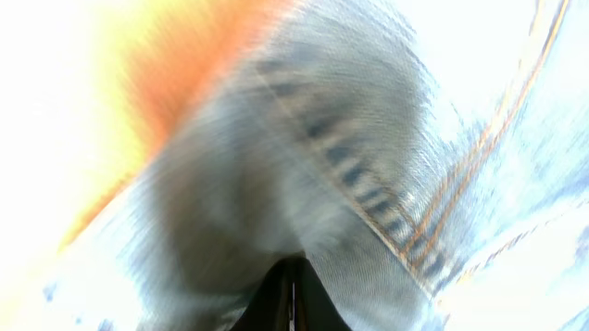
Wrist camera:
- lens-to-point at [70, 169] distance: 7.9 cm
- direct distance the point at [236, 184]–the point at [140, 47]: 4.6 cm
- the point at [236, 184] distance to camera: 9.5 cm
- the point at [79, 182] distance from the point at [222, 291]: 5.6 cm
- estimated depth of the point at [140, 47]: 7.6 cm
